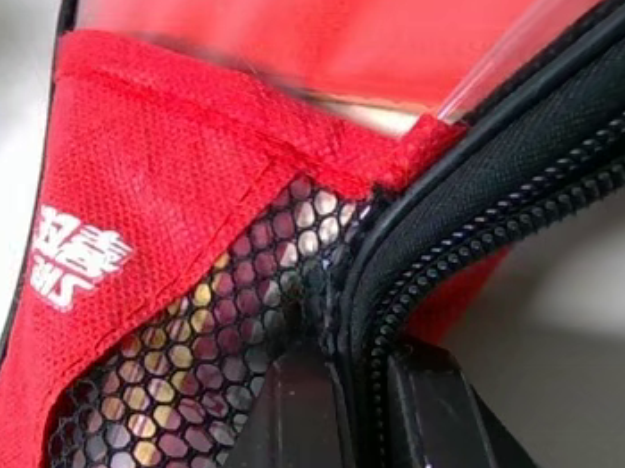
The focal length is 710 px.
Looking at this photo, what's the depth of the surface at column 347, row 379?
8 cm

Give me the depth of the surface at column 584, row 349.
9 cm

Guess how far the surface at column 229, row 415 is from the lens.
9 cm

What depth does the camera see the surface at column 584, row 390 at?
9 cm

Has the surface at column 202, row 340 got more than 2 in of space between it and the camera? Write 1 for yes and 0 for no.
1

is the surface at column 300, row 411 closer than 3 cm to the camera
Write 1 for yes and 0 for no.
0

